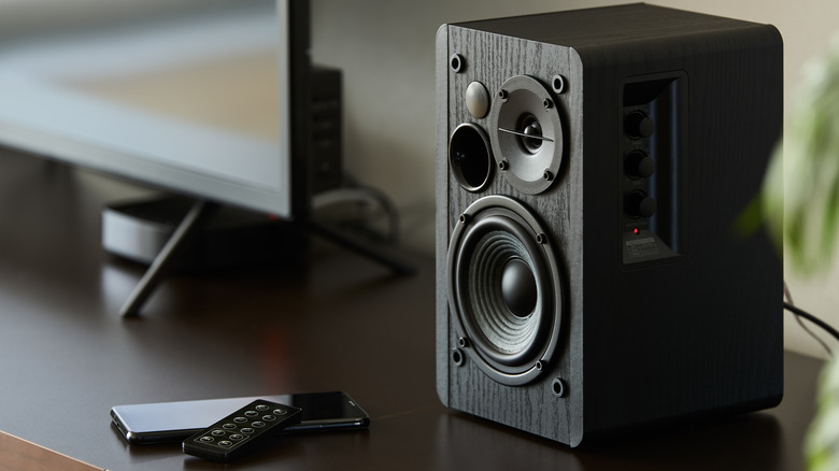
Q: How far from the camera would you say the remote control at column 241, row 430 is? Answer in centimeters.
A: Close to 107.5 cm.
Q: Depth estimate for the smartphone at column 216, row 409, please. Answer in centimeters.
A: Maybe 112.1 cm.
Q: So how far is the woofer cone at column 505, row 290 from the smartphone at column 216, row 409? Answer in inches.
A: 7.4 in or so.
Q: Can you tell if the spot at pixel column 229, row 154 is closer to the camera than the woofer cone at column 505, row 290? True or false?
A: false
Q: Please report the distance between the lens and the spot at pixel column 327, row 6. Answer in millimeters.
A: Depth: 1594 mm.
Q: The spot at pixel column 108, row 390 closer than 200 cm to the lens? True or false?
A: true
